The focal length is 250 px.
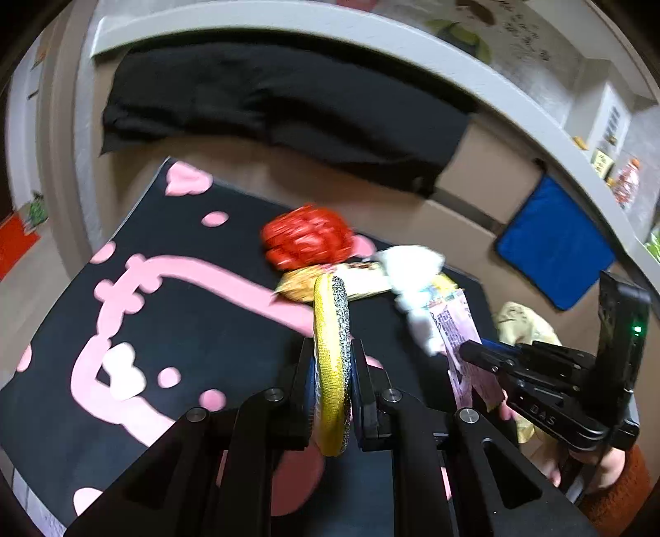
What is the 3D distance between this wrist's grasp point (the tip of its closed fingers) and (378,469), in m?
0.139

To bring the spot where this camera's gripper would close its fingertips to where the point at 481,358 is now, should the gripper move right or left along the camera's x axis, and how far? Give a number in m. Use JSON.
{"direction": "right", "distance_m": 0.118}

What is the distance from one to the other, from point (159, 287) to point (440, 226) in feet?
1.371

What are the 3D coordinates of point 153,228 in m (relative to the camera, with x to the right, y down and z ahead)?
(-0.249, -0.071, 0.287)

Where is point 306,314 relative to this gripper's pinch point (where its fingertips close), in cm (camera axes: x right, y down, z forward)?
(-2.7, 0.3, 13.9)

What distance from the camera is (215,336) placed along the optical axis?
218 mm

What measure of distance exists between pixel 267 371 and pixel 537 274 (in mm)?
533

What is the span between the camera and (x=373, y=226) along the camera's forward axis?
0.419 metres

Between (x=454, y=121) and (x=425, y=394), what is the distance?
34.8cm

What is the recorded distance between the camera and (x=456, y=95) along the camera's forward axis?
25.8 cm

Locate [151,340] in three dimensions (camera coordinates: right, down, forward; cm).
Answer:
(-16.9, 5.7, 18.9)

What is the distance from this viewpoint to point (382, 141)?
0.942ft

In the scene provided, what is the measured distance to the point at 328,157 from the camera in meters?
0.316

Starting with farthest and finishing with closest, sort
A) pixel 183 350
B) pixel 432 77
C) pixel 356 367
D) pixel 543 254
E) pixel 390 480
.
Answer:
pixel 543 254, pixel 432 77, pixel 183 350, pixel 390 480, pixel 356 367

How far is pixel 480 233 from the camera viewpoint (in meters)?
0.390

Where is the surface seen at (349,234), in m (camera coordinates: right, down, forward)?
(0.020, -0.052, 0.294)

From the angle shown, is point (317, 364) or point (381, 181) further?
point (381, 181)

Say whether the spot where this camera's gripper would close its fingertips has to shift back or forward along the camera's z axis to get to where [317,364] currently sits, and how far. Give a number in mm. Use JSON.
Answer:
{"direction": "back", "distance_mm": 30}

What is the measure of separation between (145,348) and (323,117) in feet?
1.089

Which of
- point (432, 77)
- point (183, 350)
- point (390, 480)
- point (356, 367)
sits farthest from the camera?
point (432, 77)

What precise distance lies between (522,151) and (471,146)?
0.098 meters

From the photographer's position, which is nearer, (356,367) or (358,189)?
(356,367)

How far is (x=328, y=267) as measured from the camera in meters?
0.290

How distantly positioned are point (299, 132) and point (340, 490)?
404mm

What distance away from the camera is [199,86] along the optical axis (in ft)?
0.886

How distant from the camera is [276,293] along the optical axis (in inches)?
10.57

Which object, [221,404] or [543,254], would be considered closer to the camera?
[221,404]
